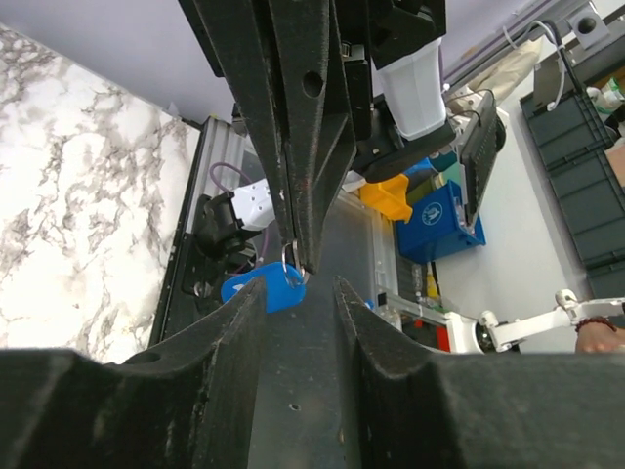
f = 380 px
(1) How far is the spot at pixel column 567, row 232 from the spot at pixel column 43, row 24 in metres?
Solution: 2.40 m
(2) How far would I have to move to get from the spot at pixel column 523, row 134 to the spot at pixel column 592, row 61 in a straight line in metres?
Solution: 2.21 m
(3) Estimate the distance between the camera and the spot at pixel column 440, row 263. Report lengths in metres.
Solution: 2.70 m
